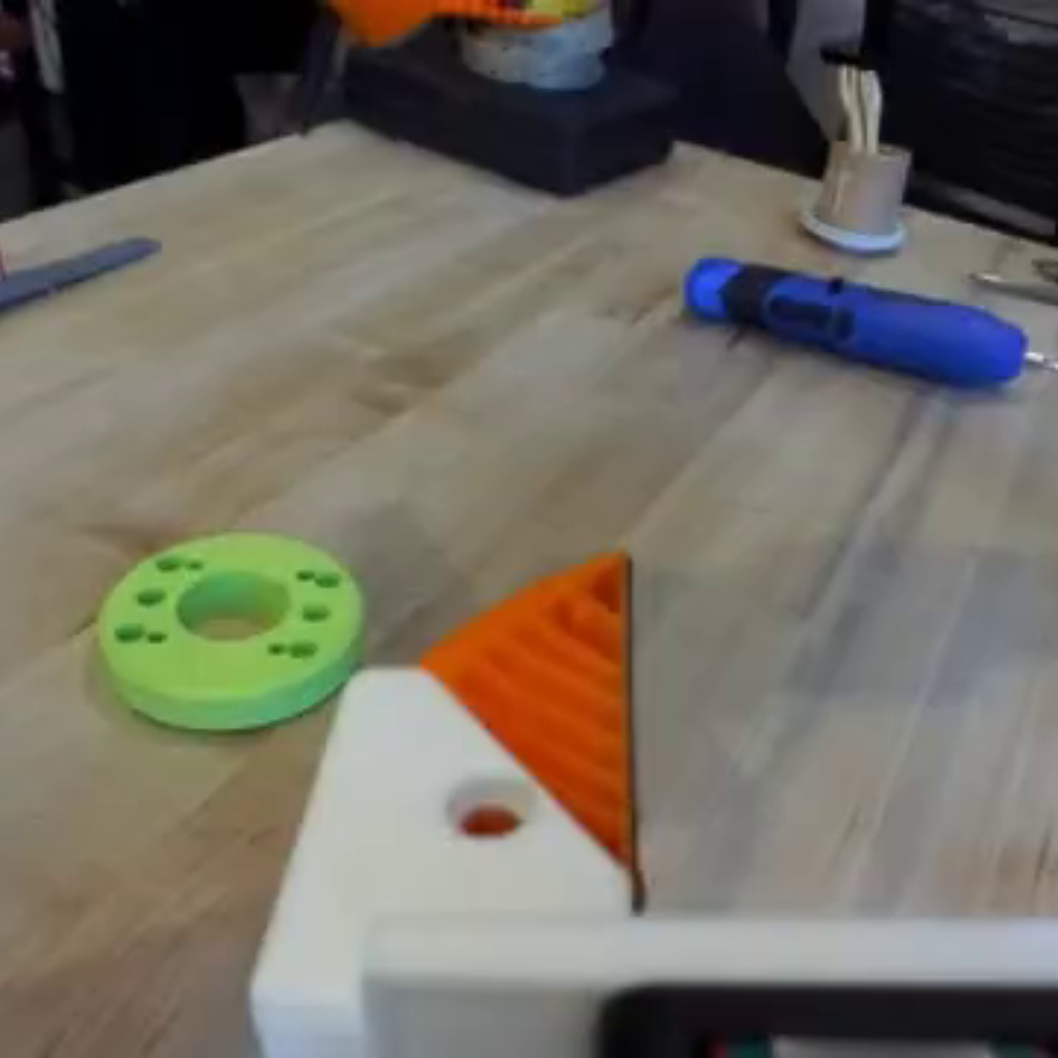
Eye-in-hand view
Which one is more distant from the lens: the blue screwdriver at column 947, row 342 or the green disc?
the blue screwdriver

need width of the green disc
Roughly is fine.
87 mm

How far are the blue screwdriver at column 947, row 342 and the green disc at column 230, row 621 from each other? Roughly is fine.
427 mm

